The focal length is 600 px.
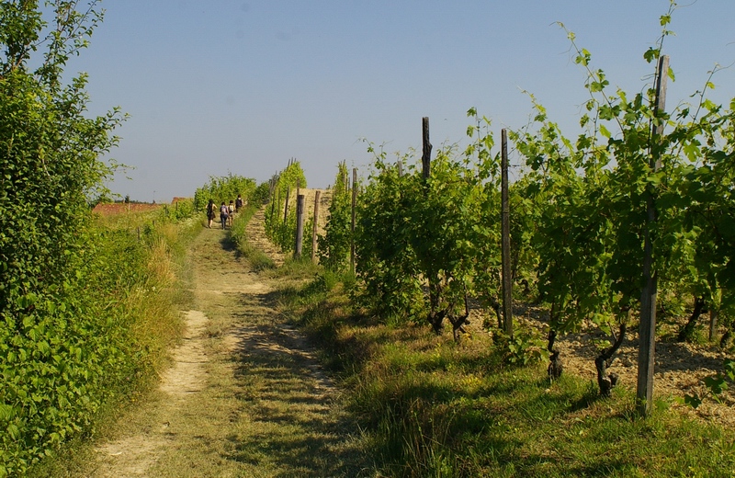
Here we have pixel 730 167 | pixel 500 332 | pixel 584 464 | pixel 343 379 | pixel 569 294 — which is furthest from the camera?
pixel 343 379

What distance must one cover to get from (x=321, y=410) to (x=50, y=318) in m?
2.97

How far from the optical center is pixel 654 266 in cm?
386

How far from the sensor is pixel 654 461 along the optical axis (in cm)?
363

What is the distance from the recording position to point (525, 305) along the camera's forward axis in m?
8.70

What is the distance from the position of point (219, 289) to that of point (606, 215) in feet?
38.2

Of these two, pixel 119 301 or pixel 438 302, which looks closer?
pixel 119 301

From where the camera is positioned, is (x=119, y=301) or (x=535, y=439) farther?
(x=119, y=301)

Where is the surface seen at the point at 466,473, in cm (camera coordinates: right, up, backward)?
(69, -165, -419)

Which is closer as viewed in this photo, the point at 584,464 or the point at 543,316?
the point at 584,464

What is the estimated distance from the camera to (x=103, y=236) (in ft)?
18.1

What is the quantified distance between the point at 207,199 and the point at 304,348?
99.3 ft

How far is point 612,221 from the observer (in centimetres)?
411

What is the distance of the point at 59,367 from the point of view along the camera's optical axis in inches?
172

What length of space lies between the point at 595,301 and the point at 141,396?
486 cm

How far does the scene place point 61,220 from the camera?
4680 millimetres

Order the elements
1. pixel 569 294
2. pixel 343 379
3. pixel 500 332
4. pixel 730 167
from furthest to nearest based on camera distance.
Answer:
pixel 343 379 > pixel 500 332 > pixel 569 294 > pixel 730 167

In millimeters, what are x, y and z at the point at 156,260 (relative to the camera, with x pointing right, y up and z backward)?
(-4505, -461, -12734)

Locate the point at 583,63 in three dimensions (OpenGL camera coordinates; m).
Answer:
(1.54, 1.25, -4.25)

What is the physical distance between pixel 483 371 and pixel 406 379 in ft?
2.52

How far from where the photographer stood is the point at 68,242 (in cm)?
476

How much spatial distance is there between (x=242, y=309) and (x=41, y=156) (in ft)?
26.2

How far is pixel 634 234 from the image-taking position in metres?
3.69
